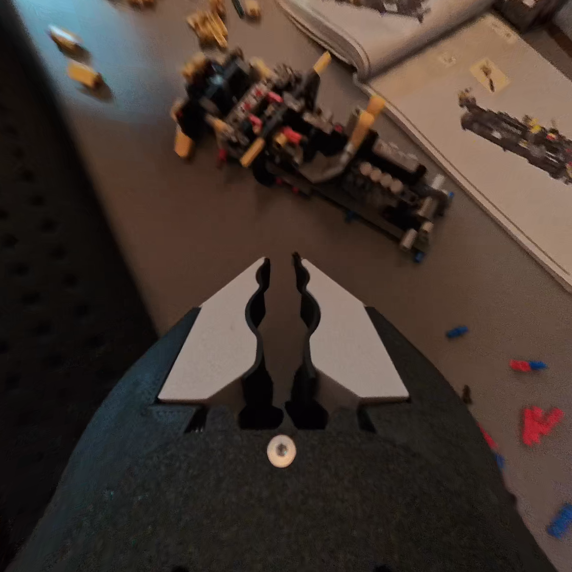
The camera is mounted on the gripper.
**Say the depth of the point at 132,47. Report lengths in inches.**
approx. 8.9 inches

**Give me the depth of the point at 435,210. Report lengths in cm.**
approx. 19.6 centimetres

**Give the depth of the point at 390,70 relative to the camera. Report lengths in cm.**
approx. 23.5 centimetres

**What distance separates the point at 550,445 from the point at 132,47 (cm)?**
approx. 47.7 centimetres

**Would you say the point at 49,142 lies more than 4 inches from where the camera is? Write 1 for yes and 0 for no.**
1

